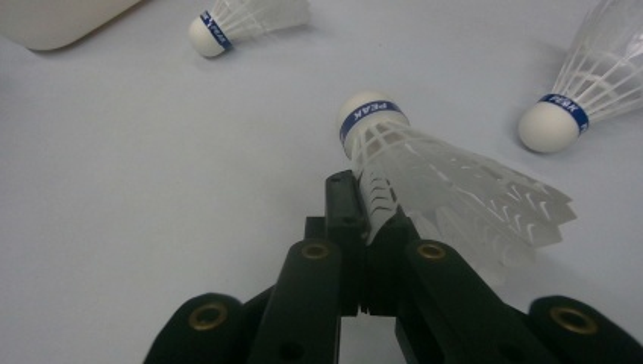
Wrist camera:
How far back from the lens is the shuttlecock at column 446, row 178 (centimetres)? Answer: 11.0 cm
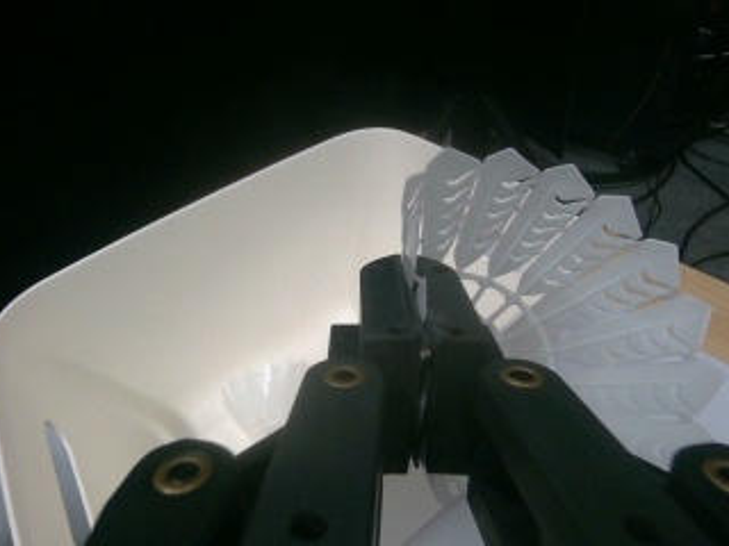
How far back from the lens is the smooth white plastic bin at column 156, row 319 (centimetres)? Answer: 30.7 cm
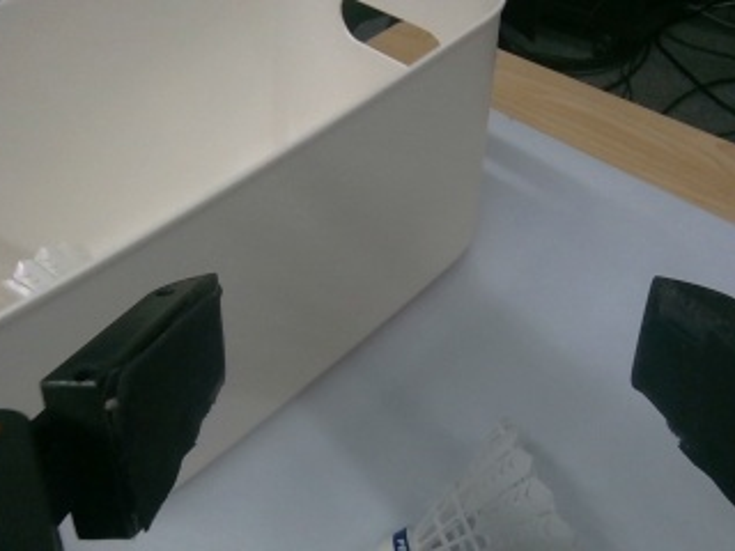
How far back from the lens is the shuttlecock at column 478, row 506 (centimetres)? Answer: 17.5 cm
